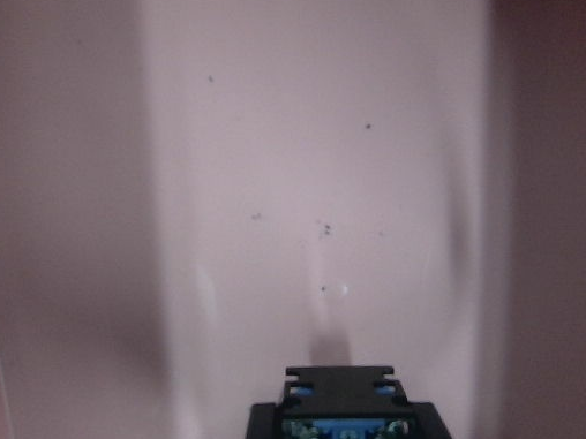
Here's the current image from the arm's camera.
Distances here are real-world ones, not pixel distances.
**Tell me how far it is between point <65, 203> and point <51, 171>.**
Best guess: 1.0 cm.

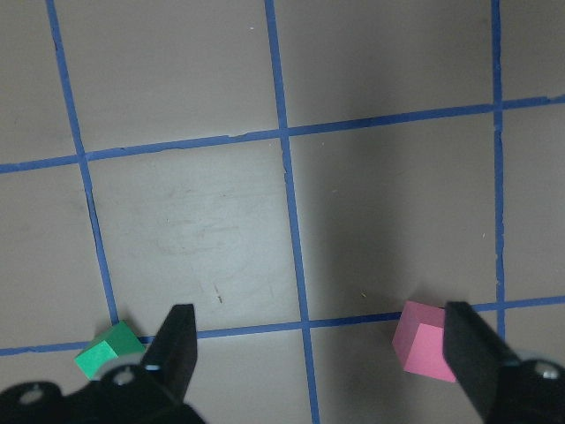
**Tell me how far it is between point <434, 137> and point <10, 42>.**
Best guess: 48.5 cm.

